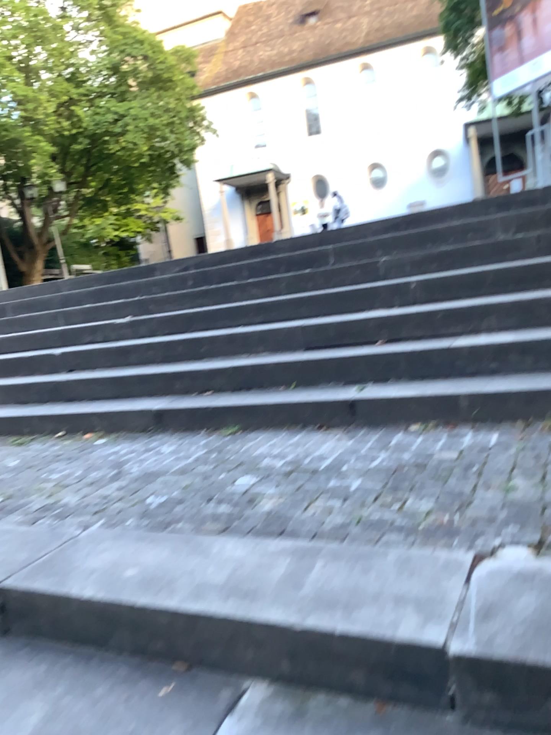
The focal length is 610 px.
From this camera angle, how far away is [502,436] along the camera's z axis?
2309mm

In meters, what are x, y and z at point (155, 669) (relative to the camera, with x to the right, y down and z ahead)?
(-0.28, 0.72, 1.41)

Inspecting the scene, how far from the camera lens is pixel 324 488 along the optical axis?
2090mm

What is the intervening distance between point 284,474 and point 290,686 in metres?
1.11

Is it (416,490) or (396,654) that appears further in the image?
(416,490)

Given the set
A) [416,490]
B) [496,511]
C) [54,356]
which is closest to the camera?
[496,511]

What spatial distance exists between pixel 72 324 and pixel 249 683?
405 centimetres

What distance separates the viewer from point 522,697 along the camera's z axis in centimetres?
103

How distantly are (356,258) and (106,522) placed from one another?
2803 millimetres

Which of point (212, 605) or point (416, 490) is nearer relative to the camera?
point (212, 605)

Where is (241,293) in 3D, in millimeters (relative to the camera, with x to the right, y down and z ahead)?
(-235, -472, 4305)

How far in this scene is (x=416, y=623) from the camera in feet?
3.95

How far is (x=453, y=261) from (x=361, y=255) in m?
0.77

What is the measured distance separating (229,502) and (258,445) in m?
0.82

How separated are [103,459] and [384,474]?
4.81 feet

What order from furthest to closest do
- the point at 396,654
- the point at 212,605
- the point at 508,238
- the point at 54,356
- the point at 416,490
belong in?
the point at 54,356 > the point at 508,238 > the point at 416,490 > the point at 212,605 > the point at 396,654

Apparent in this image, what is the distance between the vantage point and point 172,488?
233 centimetres

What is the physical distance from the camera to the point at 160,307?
461 cm

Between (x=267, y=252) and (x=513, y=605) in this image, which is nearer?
(x=513, y=605)

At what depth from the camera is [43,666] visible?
1.50 m

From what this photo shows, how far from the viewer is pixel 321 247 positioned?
14.9 ft

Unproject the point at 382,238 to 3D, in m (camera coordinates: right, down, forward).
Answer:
(0.78, -0.88, 4.40)

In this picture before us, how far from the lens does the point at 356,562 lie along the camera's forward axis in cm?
149
